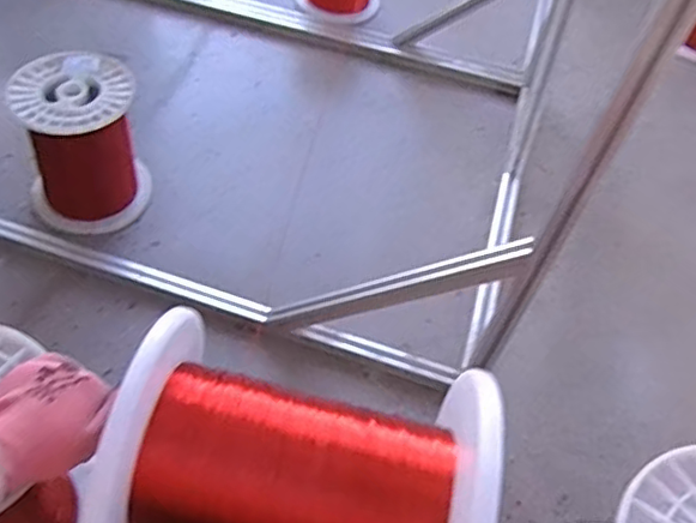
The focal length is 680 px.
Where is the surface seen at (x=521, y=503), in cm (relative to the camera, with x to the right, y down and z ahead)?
(23.8, 33.3, 96.9)

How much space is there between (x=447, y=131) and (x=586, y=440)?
694 millimetres

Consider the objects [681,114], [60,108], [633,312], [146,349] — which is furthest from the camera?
[681,114]

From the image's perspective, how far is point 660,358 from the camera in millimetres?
1183

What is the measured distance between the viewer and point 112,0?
64.02 inches

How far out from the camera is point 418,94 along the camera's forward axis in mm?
1553

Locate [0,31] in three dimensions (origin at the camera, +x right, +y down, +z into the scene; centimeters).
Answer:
(-78.7, -52.1, 148.5)

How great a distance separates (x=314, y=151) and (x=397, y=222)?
0.825 feet

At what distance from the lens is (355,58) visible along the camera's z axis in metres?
1.633

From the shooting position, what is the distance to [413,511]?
44.2cm

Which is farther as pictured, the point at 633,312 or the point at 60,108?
the point at 633,312

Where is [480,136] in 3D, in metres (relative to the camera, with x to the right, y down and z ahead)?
(0.274, -0.261, 1.452)

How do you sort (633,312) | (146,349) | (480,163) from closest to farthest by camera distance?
(146,349)
(633,312)
(480,163)

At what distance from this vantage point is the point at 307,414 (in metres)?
0.465

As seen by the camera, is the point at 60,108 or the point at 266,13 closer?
the point at 60,108

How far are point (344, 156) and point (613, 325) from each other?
1.949ft

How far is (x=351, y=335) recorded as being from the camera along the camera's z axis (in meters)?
1.066

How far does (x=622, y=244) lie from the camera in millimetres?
1305

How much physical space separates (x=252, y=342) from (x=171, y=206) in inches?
12.61

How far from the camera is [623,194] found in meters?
1.389

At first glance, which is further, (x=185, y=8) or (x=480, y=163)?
(x=185, y=8)

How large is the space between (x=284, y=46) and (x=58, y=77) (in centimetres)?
67.2

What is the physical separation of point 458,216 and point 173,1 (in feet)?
3.166
